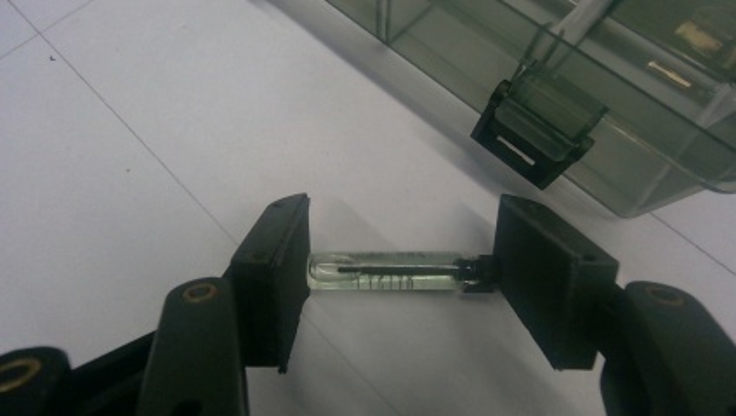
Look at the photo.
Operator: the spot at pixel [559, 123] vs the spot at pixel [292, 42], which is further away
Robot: The spot at pixel [292, 42]
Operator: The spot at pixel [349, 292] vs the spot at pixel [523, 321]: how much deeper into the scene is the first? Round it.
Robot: 2 cm
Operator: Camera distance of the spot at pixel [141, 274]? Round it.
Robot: 11 cm
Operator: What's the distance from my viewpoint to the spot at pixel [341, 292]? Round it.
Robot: 10 cm
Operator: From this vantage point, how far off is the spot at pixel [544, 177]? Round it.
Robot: 10 cm
